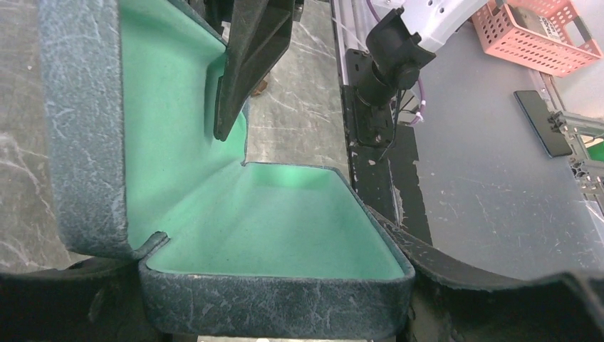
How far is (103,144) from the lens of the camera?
0.226 ft

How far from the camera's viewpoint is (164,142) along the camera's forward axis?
3.94 inches

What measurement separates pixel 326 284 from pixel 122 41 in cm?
7.3

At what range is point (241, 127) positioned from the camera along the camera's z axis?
0.677 ft

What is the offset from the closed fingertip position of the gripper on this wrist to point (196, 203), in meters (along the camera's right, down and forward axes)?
(-0.036, -0.005, -0.026)

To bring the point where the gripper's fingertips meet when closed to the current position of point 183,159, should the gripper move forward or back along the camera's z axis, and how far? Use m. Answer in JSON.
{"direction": "back", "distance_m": 0.032}

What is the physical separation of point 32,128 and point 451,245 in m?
0.58

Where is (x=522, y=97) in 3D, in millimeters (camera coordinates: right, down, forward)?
(489, -167, 673)

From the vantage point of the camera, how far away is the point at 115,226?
72 millimetres

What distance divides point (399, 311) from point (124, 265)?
0.07 metres

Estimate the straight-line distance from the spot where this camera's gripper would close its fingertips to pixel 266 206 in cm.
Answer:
1.2

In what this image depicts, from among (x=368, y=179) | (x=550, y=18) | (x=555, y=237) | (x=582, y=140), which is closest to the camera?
(x=368, y=179)

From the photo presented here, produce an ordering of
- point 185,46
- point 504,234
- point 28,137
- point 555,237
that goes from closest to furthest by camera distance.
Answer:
point 185,46 < point 28,137 < point 504,234 < point 555,237

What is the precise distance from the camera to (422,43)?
388mm

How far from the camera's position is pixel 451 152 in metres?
0.54

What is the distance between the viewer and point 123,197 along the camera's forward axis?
0.235 feet

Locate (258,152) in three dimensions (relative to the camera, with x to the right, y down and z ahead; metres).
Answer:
(-0.060, -0.028, 0.434)

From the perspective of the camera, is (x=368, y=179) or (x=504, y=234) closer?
(x=368, y=179)

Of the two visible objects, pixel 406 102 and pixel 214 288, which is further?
pixel 406 102

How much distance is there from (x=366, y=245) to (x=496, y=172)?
568mm

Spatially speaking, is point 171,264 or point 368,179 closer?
point 171,264

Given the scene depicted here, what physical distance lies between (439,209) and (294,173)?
36.0 centimetres

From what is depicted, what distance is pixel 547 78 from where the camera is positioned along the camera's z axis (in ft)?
2.45

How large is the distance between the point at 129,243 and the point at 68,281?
0.98 inches

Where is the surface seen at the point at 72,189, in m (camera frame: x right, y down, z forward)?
(-0.052, 0.004, 0.070)

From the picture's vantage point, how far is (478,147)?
1.868 ft

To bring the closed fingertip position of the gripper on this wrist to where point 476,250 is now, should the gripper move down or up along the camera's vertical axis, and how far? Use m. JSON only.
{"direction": "down", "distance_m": 0.103}
